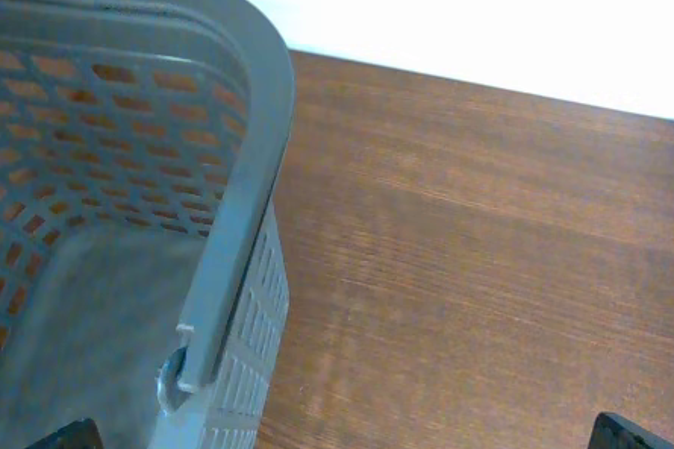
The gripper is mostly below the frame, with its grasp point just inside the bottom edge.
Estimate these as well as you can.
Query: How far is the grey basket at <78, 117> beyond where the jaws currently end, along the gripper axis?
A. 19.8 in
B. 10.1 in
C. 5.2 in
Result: B. 10.1 in
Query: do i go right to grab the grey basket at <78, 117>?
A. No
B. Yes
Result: A. No
